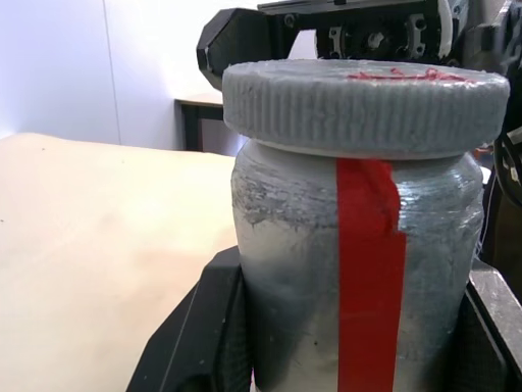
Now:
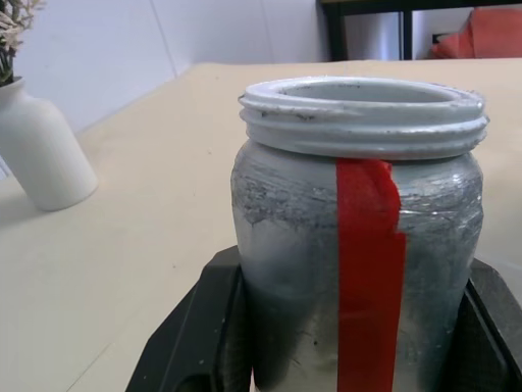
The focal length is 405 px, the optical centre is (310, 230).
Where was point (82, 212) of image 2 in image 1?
out of view
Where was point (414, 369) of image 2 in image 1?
on the gripper
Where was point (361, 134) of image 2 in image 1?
moved
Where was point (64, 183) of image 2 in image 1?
out of view
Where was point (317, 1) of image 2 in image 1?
[176, 101]
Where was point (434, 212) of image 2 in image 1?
moved
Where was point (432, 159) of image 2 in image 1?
on the gripper
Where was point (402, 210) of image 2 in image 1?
moved
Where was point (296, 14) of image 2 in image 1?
[151, 108]
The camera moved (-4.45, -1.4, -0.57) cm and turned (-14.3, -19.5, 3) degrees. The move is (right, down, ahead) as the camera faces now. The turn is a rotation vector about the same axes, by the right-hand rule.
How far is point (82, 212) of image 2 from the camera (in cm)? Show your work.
In image 1: out of view, so can't triangulate
Depth ≈ 47.6 cm
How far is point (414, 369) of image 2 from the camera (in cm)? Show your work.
In image 1: it moves with the camera, so can't triangulate
Depth ≈ 7.0 cm
